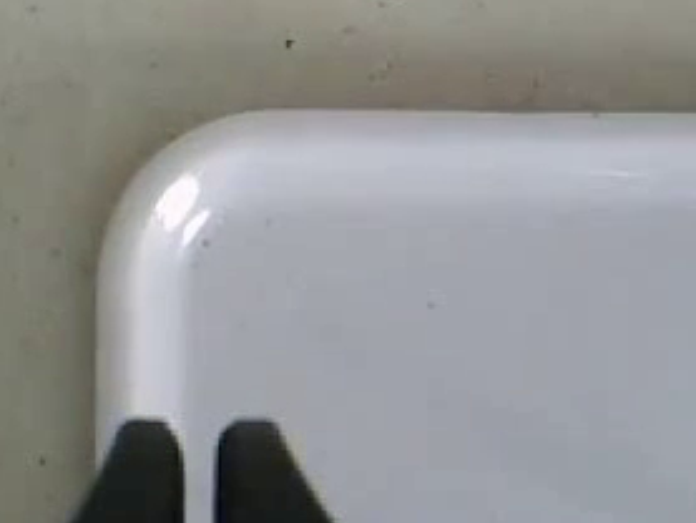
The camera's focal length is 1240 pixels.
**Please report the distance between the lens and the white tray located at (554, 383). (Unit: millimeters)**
256 mm from the camera.

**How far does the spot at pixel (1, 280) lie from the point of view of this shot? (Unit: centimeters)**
It's about 21.3 cm away.

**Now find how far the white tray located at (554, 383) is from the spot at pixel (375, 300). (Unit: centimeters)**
I'd say 4.3 cm.

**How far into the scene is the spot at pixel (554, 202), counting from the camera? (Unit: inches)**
Looks like 10.0 in.

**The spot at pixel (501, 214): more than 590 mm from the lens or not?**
No.

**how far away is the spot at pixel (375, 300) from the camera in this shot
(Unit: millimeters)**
Depth: 240 mm.

